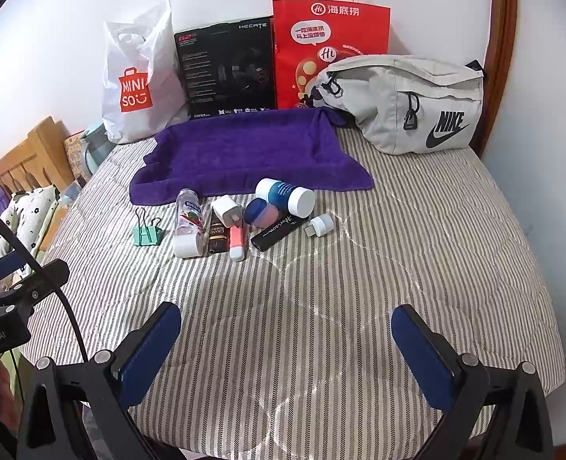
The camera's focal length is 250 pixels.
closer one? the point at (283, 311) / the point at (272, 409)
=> The point at (272, 409), by the look of it.
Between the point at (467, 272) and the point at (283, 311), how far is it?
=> That's roughly 23.7 cm.
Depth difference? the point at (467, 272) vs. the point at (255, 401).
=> 6.4 cm farther.
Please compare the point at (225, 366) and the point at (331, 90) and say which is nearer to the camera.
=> That's the point at (225, 366).
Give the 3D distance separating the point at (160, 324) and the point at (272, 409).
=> roughly 15.9 cm
